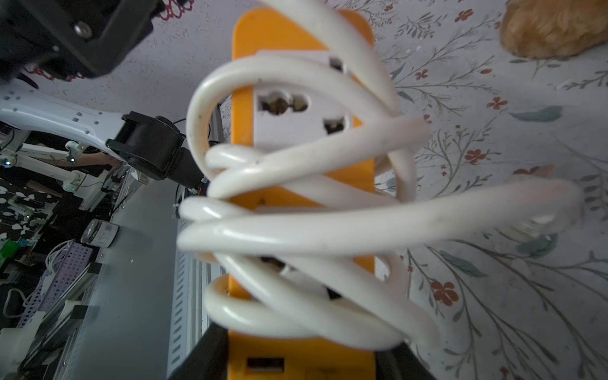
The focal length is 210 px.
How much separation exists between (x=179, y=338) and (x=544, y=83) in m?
0.47

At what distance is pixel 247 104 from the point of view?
69mm

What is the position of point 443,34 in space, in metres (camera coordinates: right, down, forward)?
(0.166, -0.166, 0.249)

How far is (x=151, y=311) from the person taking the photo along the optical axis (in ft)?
1.18

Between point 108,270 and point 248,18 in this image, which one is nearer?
point 248,18

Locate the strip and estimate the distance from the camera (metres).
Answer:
(241,98), 0.069 metres

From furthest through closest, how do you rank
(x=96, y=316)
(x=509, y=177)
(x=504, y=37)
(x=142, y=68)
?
1. (x=142, y=68)
2. (x=96, y=316)
3. (x=504, y=37)
4. (x=509, y=177)

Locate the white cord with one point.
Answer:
(295, 231)

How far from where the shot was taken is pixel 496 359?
4.97 inches

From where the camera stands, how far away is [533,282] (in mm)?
130

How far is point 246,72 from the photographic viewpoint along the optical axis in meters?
0.06

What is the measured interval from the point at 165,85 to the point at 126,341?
1.899ft

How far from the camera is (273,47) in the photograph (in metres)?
0.07

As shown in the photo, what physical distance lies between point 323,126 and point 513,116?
0.649ft

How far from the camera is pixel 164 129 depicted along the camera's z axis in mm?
336

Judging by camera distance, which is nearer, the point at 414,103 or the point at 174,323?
the point at 414,103

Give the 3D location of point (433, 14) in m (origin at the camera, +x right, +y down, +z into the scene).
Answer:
(0.169, -0.206, 0.272)

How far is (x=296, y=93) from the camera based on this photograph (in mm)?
69

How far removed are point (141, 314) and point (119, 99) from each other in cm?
54.3
